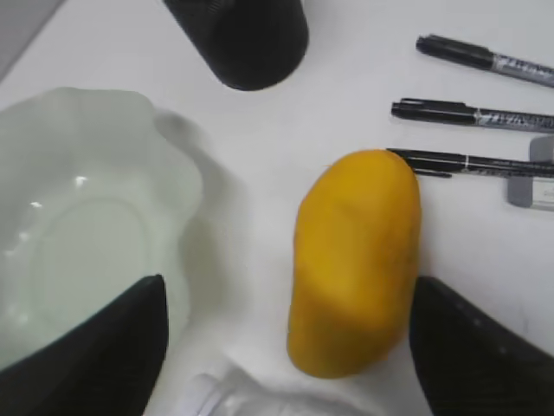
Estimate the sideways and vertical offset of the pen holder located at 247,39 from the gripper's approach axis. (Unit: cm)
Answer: left by 2.2cm and up by 7.0cm
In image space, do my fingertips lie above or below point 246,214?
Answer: below
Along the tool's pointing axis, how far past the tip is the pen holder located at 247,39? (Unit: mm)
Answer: 178mm
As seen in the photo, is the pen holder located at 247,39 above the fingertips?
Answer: yes
